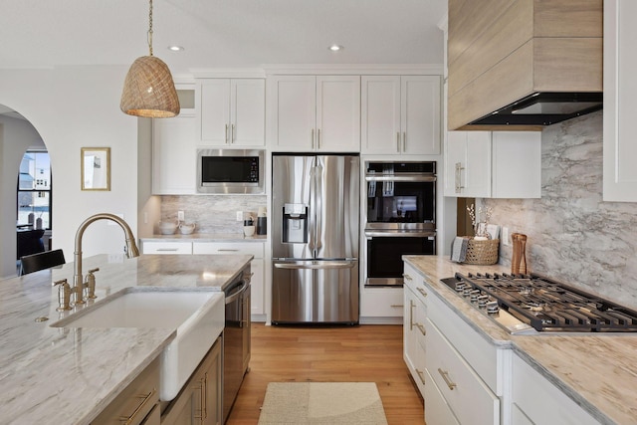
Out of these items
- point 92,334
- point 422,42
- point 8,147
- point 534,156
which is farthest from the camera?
point 8,147

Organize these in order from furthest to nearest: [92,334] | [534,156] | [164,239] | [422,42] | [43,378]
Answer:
[164,239]
[422,42]
[534,156]
[92,334]
[43,378]

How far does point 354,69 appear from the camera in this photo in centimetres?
421

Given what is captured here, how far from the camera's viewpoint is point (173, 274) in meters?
2.34

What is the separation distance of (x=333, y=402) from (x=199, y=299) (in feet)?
4.06

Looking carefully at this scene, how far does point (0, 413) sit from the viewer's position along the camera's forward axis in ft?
2.67

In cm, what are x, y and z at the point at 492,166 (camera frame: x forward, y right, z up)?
(233, 97, 26)

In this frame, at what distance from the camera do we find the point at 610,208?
5.72 ft

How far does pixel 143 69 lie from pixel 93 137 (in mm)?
2623

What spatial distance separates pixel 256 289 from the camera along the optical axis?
4.30 meters

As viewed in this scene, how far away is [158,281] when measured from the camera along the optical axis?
2.14 m

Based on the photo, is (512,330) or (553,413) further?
(512,330)

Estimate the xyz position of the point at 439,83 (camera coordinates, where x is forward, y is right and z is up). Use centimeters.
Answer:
(423, 123, 132)

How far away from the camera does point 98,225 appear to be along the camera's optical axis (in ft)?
14.2

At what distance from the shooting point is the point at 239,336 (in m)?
2.60

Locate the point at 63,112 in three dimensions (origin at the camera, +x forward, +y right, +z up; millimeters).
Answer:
(4285, -2632, 1026)

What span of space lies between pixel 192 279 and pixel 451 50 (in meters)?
1.94

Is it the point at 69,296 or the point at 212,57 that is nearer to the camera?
the point at 69,296

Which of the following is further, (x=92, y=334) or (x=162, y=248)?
(x=162, y=248)

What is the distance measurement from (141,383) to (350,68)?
371cm

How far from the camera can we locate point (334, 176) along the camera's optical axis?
13.7 ft

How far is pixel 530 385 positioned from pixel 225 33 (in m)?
3.24

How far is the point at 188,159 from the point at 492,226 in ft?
10.5
